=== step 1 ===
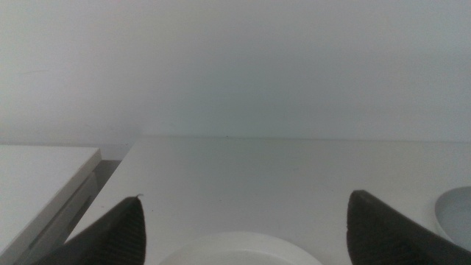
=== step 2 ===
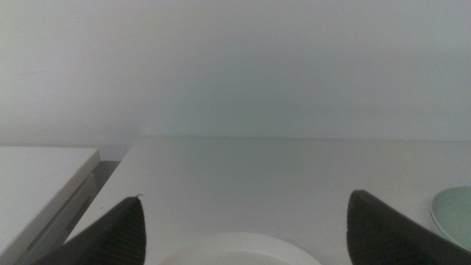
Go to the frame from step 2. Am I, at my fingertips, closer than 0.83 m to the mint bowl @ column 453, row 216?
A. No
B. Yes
B
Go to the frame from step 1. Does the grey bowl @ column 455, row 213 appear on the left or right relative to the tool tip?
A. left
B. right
B
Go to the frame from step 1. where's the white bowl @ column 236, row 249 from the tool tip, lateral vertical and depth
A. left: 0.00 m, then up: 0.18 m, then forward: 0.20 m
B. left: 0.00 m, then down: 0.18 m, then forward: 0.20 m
B
